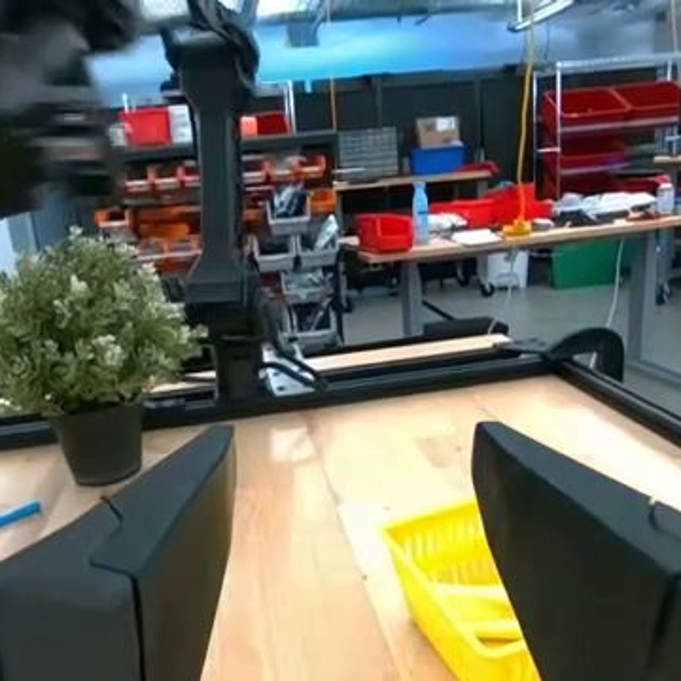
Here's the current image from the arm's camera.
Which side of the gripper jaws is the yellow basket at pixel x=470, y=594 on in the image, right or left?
right
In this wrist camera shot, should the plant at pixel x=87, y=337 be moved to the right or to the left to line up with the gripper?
right
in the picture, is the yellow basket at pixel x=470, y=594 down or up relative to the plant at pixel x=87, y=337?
down
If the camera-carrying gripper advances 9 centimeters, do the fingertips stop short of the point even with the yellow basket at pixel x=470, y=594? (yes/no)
yes
